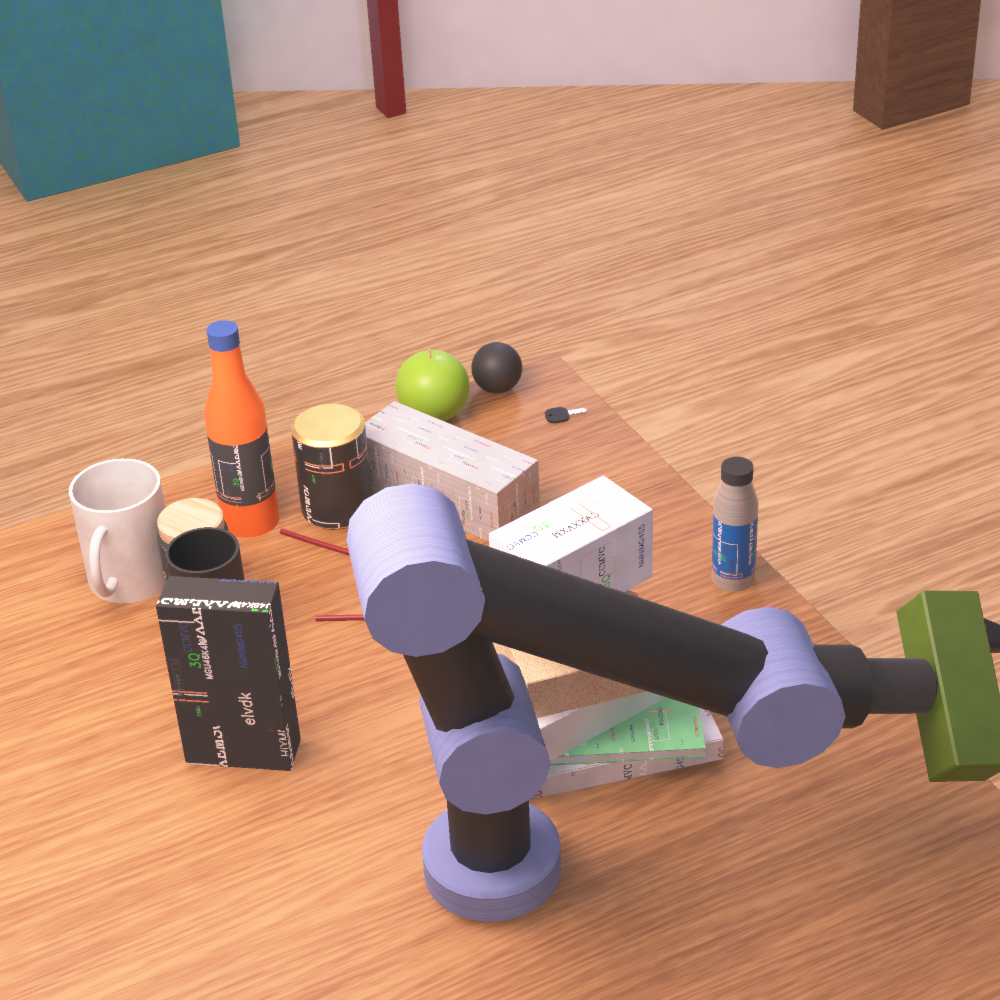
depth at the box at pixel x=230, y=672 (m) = 1.69
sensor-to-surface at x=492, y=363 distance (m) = 2.18
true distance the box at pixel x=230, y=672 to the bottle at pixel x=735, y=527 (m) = 0.50
